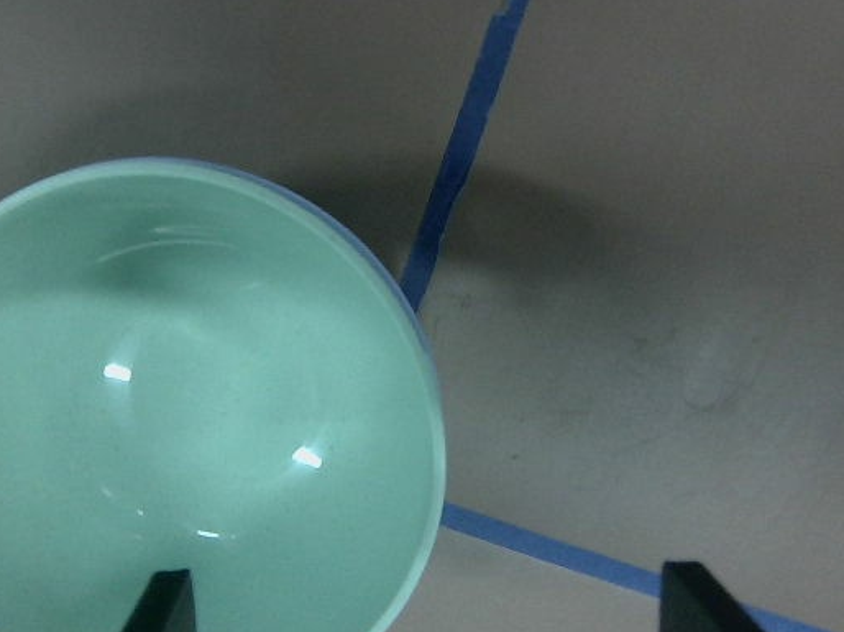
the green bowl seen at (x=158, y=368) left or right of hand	left
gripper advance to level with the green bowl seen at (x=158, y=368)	0.11 meters
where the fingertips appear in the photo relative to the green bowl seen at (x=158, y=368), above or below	below
